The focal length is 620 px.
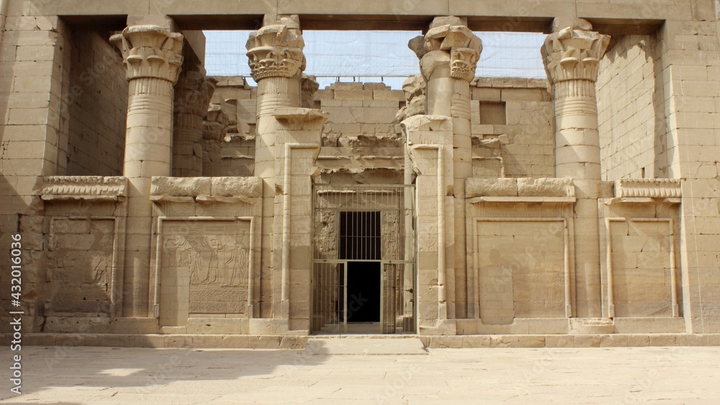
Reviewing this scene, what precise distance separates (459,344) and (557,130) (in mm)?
4884

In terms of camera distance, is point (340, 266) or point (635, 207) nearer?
point (635, 207)

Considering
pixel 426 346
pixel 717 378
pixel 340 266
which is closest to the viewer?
pixel 717 378

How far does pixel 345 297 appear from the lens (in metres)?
12.0

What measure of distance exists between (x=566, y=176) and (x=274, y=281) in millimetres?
6145

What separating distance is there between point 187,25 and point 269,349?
22.9ft

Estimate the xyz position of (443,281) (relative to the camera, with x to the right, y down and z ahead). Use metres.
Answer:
(1.56, 1.48, 11.58)

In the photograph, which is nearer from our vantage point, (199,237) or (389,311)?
(199,237)

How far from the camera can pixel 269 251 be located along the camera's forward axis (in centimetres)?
1189

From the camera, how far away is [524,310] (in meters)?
11.9

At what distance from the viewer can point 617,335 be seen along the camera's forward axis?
11.5m

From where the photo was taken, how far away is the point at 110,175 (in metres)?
15.6

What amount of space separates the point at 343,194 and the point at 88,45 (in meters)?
7.04

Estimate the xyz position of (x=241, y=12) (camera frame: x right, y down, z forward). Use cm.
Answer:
(-241, -386, 1257)

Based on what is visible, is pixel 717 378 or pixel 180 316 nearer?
pixel 717 378

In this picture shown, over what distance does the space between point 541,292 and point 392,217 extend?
513 cm

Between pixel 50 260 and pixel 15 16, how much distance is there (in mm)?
5098

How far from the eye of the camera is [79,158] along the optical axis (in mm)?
14016

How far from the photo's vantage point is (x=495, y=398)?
699 centimetres

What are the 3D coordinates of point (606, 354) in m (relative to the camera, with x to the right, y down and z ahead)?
(4.19, 2.57, 10.48)

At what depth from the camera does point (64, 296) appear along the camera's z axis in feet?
38.8

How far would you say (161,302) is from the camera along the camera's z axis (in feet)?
38.5

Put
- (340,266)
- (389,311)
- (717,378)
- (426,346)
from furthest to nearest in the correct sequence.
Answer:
1. (340,266)
2. (389,311)
3. (426,346)
4. (717,378)
